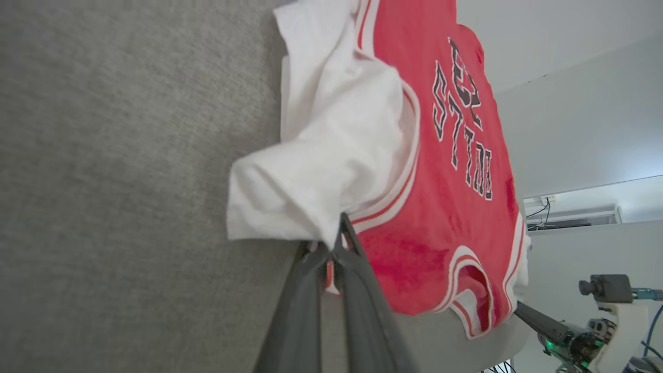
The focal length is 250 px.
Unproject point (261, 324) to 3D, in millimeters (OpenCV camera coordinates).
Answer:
(-28, 60, 103)

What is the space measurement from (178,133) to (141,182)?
0.02m

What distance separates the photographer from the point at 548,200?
1.34 meters

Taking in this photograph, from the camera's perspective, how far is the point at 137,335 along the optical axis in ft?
0.25

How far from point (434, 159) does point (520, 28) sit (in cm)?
59.4

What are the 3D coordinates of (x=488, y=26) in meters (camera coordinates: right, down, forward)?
(0.349, -0.338, 0.550)

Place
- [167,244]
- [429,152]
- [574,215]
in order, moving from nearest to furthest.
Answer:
[167,244] → [429,152] → [574,215]

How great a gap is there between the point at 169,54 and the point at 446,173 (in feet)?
0.64

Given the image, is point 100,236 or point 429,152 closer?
point 100,236

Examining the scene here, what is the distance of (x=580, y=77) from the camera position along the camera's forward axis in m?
0.67

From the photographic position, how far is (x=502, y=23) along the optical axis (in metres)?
0.54

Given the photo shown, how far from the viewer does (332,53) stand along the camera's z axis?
0.376 ft

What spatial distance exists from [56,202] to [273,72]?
0.279ft

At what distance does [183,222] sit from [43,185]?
0.121ft

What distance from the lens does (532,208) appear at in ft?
4.67

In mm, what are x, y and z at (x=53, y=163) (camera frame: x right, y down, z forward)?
(-75, -4, 66)

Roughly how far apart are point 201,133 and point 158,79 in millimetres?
21

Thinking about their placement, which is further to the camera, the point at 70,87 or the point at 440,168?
the point at 440,168

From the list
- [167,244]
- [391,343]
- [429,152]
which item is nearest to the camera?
[391,343]

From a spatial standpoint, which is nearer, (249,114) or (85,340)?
(85,340)

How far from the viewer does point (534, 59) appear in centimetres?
62.2

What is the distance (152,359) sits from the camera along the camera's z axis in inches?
3.09

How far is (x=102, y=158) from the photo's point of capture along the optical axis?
73mm
